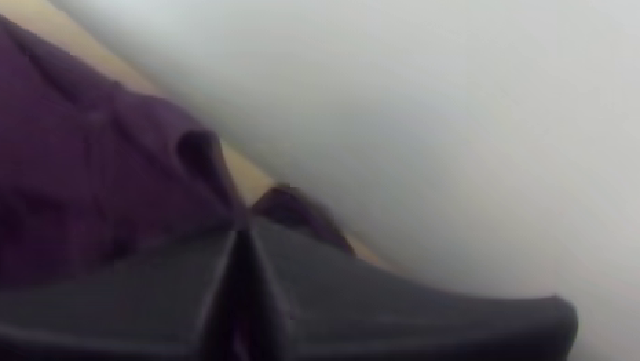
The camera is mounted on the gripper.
Need depth of pixel (555, 124) from the camera.
359 mm
Do you think pixel (442, 261) or pixel (57, 25) is closer to the camera?
pixel (57, 25)
Tell which is farther away: pixel (8, 3) or pixel (482, 196).
pixel (482, 196)
Given pixel (346, 285) and pixel (525, 233), return the one farther from the camera.
pixel (525, 233)
Not the pixel distance, the real one: how far is pixel (8, 3) from pixel (442, 261)?
470 mm
